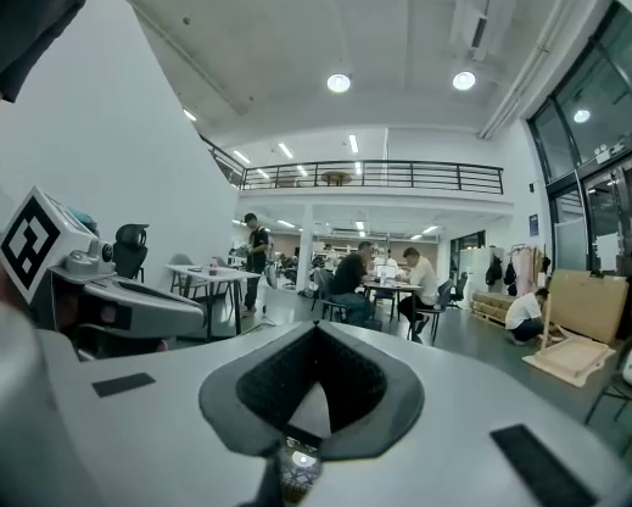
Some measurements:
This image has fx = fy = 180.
What's the depth of the surface at <285, 246> in this frame?
I'd estimate 7.26 meters.

Need to know the nearer one: the surface at <255, 155> or the surface at <346, 290>.
The surface at <346, 290>.

Compute the depth of the surface at <246, 98> in camera coordinates.
The camera is 4.48 meters from the surface at <246, 98>.

Tell me how far it is between the surface at <246, 98> and the surface at <255, 155>.
I get 3.03 meters.

Say how far the surface at <285, 246> is from the surface at <420, 278>.
Best guess: 5.76 meters.

